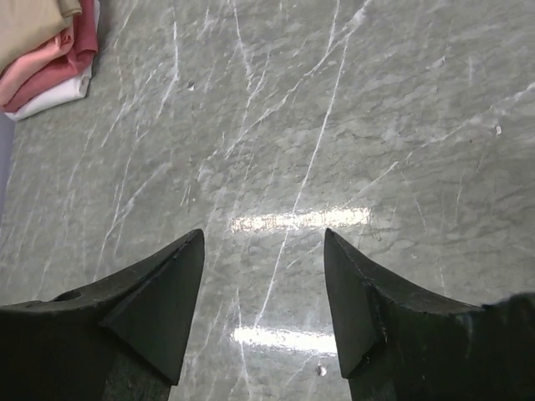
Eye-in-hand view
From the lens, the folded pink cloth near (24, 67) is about 54.5 cm away.
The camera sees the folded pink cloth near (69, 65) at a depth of 55.0 cm.
